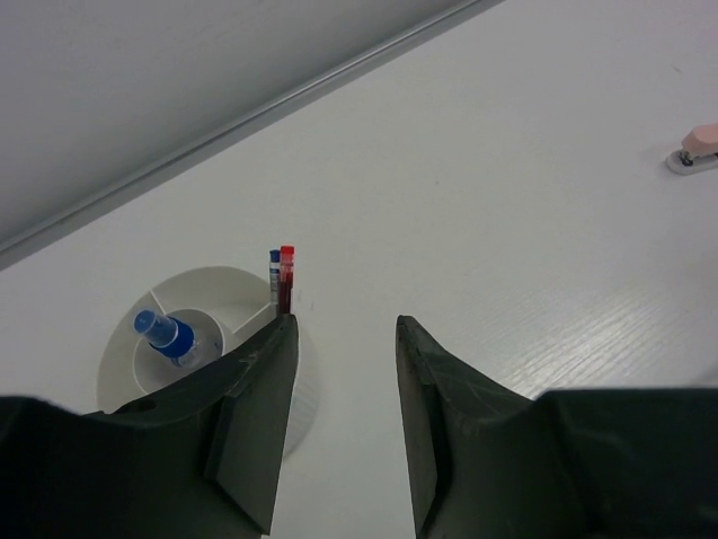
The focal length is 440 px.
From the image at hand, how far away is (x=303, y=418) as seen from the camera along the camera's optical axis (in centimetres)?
35.5

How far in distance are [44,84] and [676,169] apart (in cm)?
61.3

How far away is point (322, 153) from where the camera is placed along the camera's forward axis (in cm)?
48.0

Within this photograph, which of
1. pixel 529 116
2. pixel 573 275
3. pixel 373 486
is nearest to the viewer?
pixel 373 486

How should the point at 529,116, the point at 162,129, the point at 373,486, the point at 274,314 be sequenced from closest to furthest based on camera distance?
the point at 274,314 → the point at 373,486 → the point at 529,116 → the point at 162,129

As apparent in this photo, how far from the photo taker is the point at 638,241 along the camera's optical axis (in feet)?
1.27

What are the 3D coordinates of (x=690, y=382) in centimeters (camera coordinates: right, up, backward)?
(25.4, -8.7, -33.1)

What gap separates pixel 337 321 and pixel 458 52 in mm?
357

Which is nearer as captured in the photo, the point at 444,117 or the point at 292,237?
the point at 292,237

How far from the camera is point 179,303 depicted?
0.33 metres

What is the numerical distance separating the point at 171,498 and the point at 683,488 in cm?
5.9

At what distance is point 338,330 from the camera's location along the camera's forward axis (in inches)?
15.31

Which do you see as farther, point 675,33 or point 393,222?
point 675,33

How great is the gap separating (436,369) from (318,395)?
290 mm

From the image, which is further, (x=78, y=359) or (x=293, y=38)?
(x=293, y=38)

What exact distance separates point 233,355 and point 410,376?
4.2 cm

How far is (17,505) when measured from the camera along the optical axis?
0.04 meters

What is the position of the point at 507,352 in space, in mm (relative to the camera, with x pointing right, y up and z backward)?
(123, -68, -361)

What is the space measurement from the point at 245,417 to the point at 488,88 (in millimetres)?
495

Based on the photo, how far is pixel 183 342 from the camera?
0.883 feet

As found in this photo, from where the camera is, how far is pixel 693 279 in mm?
365

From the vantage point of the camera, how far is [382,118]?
49.1 cm

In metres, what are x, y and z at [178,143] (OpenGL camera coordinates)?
(-0.222, 0.155, -0.543)
